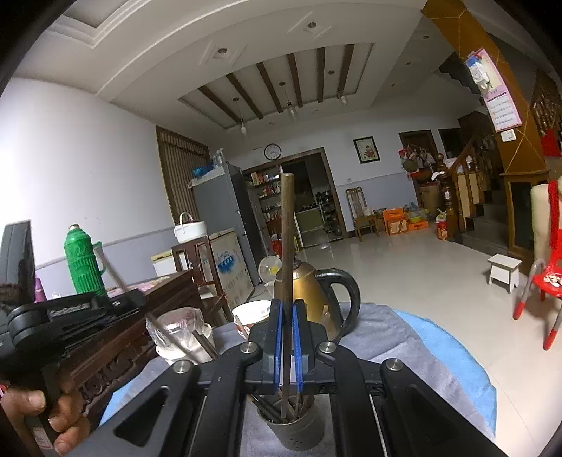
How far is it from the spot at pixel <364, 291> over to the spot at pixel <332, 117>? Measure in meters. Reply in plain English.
It's about 3.87 meters.
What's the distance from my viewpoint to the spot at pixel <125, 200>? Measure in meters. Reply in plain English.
Roughly 1.65 meters.
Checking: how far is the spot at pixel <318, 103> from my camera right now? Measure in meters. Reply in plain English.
3.45 meters, roughly.
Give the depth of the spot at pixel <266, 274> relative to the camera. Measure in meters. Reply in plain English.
2.69 meters from the camera.
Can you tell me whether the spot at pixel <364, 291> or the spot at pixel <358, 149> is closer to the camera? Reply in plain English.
The spot at pixel <364, 291> sits closer.
